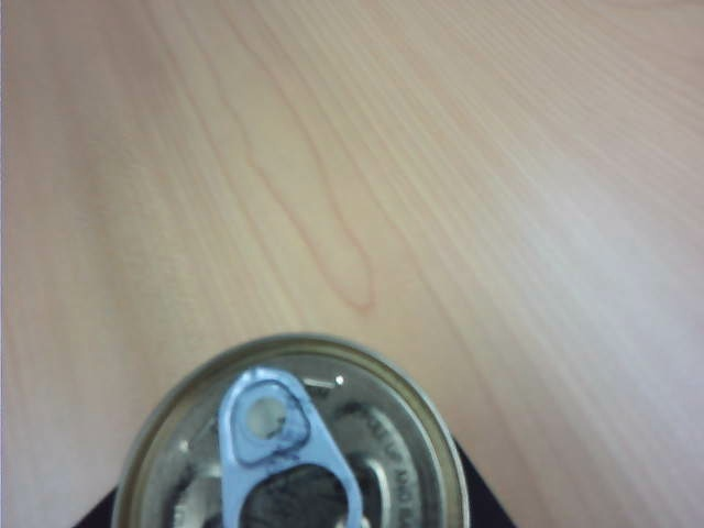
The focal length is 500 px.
[INFO] distance from camera to the spot at pixel <532, 195>: 19.0 cm
[INFO] the spot at pixel <283, 142> to the spot at pixel <420, 476> depth separation: 13.1 cm
[INFO] 3D dist the spot at pixel <420, 476> to the spot at pixel <311, 161>: 15.0 cm
